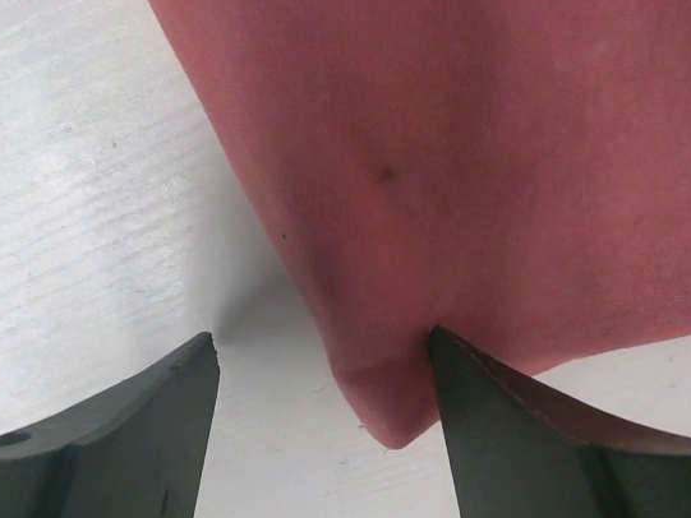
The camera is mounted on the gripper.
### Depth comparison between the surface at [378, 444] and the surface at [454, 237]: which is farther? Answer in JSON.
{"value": "surface at [378, 444]"}

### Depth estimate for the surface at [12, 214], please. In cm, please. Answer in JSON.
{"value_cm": 13.9}

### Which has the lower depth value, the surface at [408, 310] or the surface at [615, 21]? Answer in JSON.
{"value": "surface at [615, 21]"}

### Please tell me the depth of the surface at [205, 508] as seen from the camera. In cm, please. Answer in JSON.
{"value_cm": 18.5}

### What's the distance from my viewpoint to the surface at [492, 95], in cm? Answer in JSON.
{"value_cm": 12.9}

